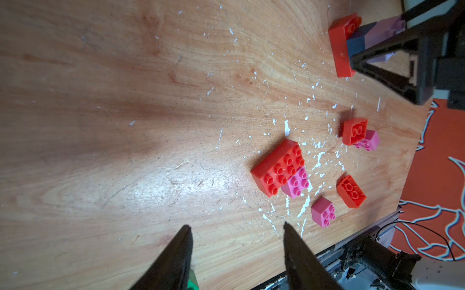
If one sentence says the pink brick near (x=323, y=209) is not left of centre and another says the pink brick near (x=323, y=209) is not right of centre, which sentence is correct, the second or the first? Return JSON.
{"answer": "the first"}

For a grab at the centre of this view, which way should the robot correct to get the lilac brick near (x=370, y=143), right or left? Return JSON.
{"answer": "right"}

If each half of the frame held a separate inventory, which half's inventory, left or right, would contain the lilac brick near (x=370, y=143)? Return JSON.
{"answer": "right"}

